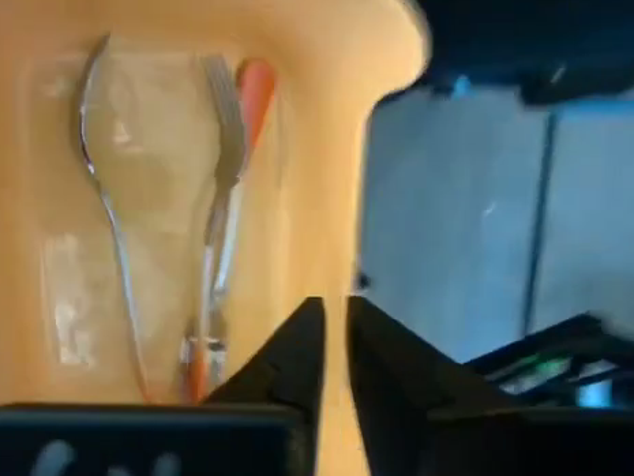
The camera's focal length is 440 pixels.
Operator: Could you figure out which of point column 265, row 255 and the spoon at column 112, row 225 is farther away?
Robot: Between the spoon at column 112, row 225 and point column 265, row 255, the one that lies farther from the camera is point column 265, row 255.
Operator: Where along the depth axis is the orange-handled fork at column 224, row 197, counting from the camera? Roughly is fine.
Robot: In this image, the depth of the orange-handled fork at column 224, row 197 is roughly 202 millimetres.
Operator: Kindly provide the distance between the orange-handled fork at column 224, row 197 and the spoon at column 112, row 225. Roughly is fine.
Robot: Taking depth into account, the orange-handled fork at column 224, row 197 and the spoon at column 112, row 225 are 50 millimetres apart.
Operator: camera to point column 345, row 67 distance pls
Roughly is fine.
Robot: In camera coordinates, point column 345, row 67 has a depth of 180 millimetres.
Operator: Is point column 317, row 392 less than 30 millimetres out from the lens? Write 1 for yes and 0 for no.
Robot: 0
